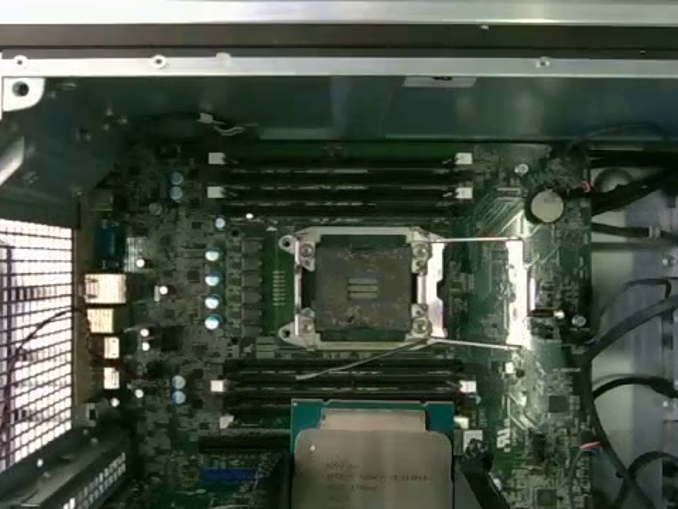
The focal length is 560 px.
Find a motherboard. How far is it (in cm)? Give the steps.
Location: (329, 270)
Edges: (90, 329), (585, 330)
Apparent size = √((585 − 90)² + (330 − 329)²) = 495 px
Actual size ≈ 29.7 cm
Distance from the camera = focal length × actual size / apparent size = 560 × 29.7 / 495 = 33.6 cm
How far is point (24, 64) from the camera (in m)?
0.199
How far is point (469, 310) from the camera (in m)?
0.349
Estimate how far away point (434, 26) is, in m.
0.198
